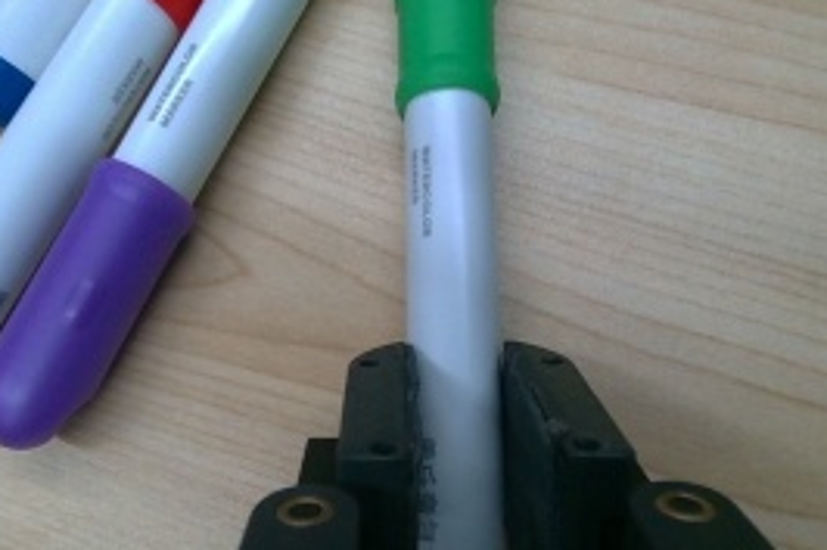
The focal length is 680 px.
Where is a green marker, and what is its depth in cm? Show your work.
Location: (449, 73)
Endpoints: (410, 331), (500, 329)
Apparent span = sqrt((500 - 410)^2 + (331 - 329)^2) = 90 px
Actual span: about 1.2 cm
Distance = focal length * actual span / apparent span = 680 * 1.2 / 90 = 9.1 cm
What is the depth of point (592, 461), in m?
0.069
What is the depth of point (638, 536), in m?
0.065
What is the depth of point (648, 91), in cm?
12.3
